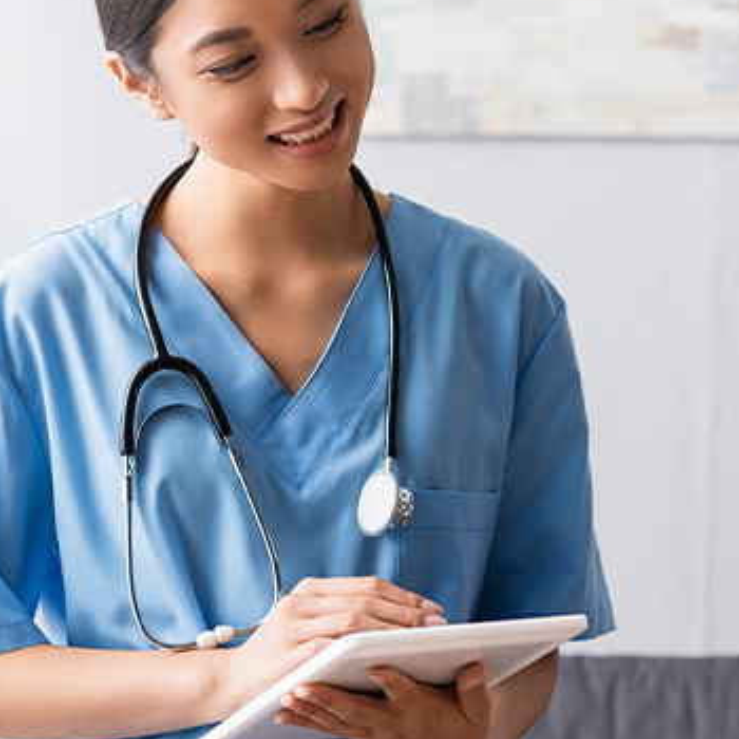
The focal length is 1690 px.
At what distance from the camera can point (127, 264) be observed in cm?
123

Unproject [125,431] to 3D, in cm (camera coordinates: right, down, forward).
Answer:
(-17, 4, 117)

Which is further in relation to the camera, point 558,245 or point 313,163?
point 558,245

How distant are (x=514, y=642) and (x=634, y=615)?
2233 mm

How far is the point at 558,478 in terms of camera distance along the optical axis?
1299mm

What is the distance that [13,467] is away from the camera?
120 centimetres

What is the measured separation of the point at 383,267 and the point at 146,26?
0.78 feet

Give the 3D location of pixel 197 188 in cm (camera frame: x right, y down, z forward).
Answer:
(-13, -13, 126)

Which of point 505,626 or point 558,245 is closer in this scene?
point 505,626

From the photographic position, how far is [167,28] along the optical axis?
1182 millimetres

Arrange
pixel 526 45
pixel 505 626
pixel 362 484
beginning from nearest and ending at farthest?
pixel 505 626
pixel 362 484
pixel 526 45

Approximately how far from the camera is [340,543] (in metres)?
1.19

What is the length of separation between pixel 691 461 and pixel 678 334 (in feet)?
0.79

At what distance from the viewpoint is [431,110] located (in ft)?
10.4

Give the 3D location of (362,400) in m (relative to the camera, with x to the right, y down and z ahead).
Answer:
(-0.01, 0.02, 1.22)

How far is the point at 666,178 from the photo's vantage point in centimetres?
315

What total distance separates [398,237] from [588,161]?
6.36ft

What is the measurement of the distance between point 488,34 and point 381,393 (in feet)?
6.62

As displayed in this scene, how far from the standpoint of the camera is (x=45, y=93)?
324 cm

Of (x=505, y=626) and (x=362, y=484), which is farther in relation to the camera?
(x=362, y=484)

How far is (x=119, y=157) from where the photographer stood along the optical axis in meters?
3.25

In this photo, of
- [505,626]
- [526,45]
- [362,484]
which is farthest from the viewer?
[526,45]

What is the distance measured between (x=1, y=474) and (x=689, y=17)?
2.20 m
